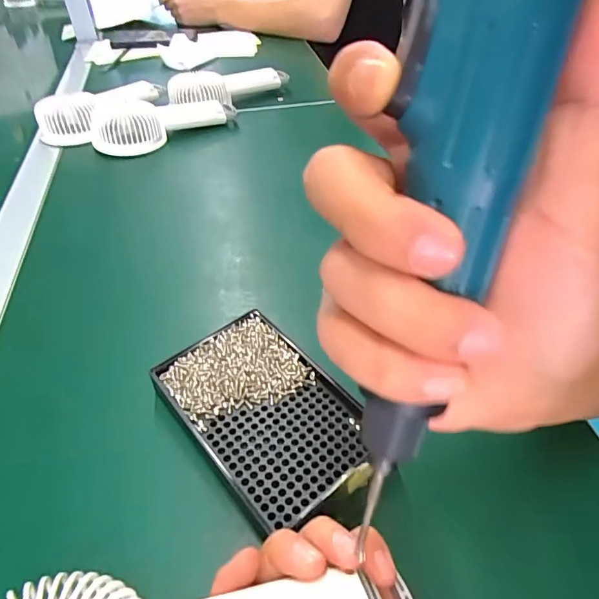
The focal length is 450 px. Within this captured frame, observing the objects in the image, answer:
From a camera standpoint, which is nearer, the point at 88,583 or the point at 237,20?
the point at 88,583

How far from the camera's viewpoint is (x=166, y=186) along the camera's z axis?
19.03 inches

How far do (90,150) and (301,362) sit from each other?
1.380ft

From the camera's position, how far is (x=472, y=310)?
11.9cm

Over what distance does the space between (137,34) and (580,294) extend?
97.4cm

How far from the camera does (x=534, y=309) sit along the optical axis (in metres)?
0.129

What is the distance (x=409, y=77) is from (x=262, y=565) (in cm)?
19.7

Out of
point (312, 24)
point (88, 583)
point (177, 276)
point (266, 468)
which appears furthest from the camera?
point (312, 24)

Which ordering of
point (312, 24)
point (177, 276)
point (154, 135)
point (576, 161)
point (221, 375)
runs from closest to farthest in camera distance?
point (576, 161), point (221, 375), point (177, 276), point (154, 135), point (312, 24)

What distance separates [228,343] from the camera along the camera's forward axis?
0.311 meters

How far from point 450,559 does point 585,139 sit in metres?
0.215

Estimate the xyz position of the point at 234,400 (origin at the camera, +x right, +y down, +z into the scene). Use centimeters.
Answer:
(-4.2, 6.5, 28.6)

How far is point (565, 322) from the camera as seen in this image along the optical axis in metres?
0.129

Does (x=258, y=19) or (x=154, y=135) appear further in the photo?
(x=258, y=19)

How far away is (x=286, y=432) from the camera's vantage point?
0.272 metres

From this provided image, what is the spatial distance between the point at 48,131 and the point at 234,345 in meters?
0.438

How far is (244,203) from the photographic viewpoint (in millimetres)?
482

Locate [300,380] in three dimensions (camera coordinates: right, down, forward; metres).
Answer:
(0.001, 0.054, 0.296)

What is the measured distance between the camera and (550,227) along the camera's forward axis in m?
0.124

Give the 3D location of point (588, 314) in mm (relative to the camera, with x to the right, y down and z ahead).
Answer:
(82, 4, 127)

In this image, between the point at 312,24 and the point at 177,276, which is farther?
the point at 312,24

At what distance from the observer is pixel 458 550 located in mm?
239

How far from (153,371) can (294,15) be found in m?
0.796
